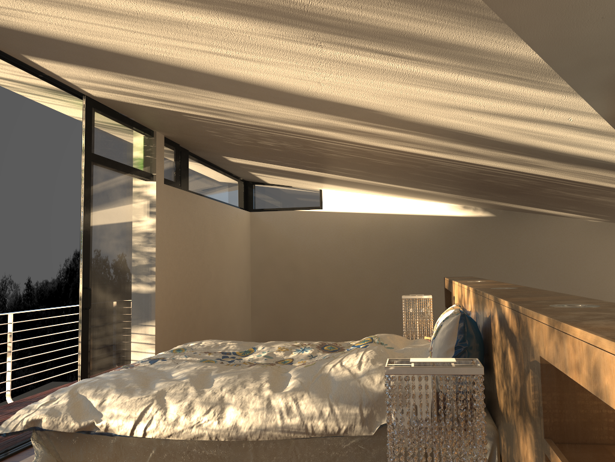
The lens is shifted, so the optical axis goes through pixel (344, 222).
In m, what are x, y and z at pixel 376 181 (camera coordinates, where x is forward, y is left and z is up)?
(6.56, -0.39, 0.51)

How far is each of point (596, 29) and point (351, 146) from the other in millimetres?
2753

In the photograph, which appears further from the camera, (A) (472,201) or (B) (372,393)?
(A) (472,201)

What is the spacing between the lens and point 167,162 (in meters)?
5.48

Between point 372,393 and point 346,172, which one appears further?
point 346,172

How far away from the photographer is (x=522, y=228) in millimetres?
7550

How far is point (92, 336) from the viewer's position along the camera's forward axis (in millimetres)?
4120

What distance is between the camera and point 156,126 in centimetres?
497

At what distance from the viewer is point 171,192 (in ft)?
18.0

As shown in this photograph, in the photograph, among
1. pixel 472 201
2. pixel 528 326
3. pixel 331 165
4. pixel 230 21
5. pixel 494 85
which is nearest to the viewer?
pixel 528 326

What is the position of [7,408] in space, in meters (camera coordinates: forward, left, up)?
(4.39, 2.79, -1.53)

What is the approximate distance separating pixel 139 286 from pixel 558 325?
4.36 metres

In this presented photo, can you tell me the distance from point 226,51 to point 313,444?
1.96 metres

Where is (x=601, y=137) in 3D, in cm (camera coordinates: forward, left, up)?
(341, -165, 55)

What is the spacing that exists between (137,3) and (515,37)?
163 cm

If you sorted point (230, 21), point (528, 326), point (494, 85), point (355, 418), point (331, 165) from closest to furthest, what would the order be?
point (528, 326) < point (355, 418) < point (230, 21) < point (494, 85) < point (331, 165)

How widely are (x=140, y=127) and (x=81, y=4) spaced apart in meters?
2.63

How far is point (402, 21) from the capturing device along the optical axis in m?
2.16

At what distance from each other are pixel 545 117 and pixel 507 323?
1.74 meters

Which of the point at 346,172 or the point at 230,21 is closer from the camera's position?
the point at 230,21

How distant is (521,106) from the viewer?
3022mm

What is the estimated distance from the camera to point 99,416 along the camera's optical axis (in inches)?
90.6

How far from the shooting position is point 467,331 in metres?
2.24
